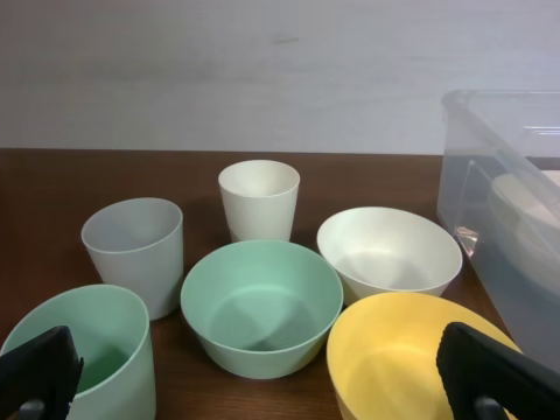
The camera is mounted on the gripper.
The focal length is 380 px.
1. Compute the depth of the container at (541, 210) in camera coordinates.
24.1 cm
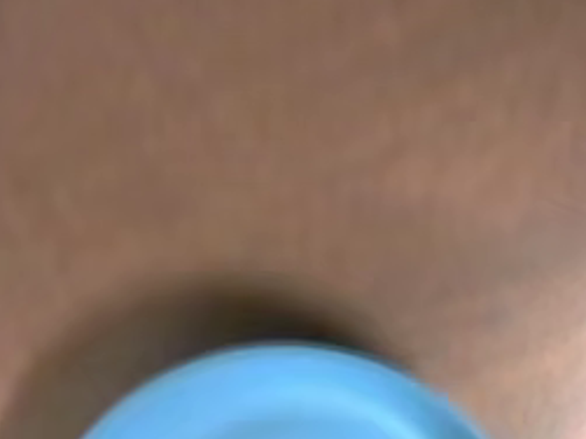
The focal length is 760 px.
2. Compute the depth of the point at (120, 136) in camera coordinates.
34.4 cm
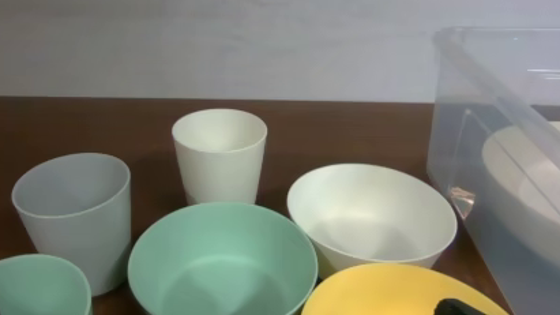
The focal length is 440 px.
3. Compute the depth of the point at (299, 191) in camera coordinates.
35.8 cm
